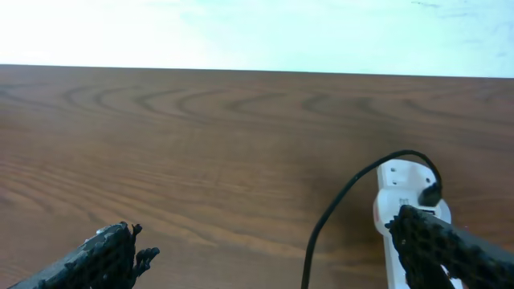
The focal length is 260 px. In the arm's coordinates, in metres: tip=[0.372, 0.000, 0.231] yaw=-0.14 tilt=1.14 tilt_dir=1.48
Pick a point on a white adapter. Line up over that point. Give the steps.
White adapter: at (405, 177)
Where the gripper would land: below the image
Offset right in the image: about 0.170 m
Offset up in the image: about 0.146 m
Image right, in the arm's axes = (cos(yaw), sin(yaw)) = (cos(-0.14), sin(-0.14)) = (0.990, -0.140)
Image up, in the arm's axes = (-sin(yaw), cos(yaw)) = (0.140, 0.990)
Move = offset right * image right + offset up * image up = 0.170 * (0.990, -0.140) + 0.146 * (0.140, 0.990) = (0.189, 0.121) m
New position = tip + move = (0.372, 0.000) + (0.189, 0.121) = (0.561, 0.121) m
Distance to move = sqrt(0.189^2 + 0.121^2) = 0.224 m
Lined up to begin with (within 0.02 m)? 0.224 >= 0.02, so no
